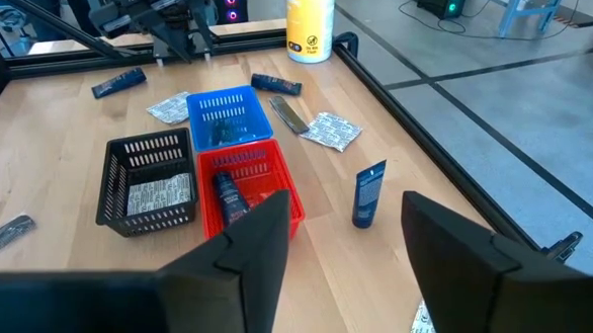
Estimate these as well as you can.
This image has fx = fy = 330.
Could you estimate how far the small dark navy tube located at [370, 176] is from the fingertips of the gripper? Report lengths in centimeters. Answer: 27.8 cm.
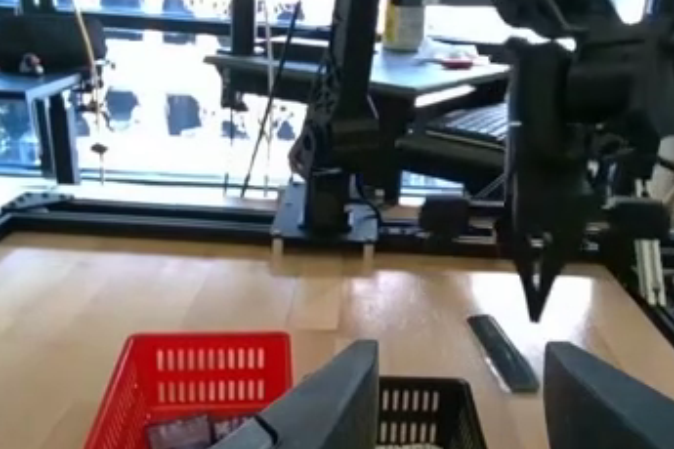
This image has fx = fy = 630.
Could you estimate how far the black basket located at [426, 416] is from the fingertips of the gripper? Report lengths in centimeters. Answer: 34.1 cm.
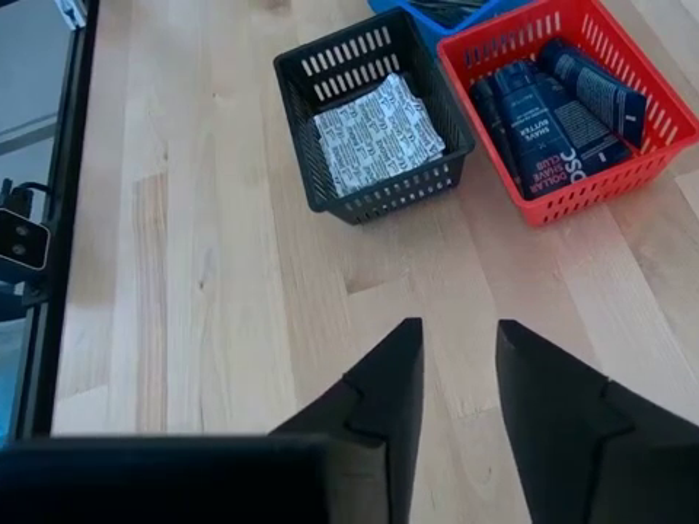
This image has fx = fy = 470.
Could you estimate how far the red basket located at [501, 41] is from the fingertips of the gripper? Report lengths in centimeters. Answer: 29.7 cm.
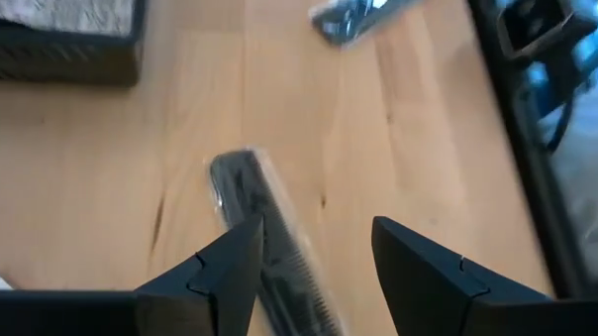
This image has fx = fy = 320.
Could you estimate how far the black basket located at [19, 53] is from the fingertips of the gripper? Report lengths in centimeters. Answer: 14.9 cm.
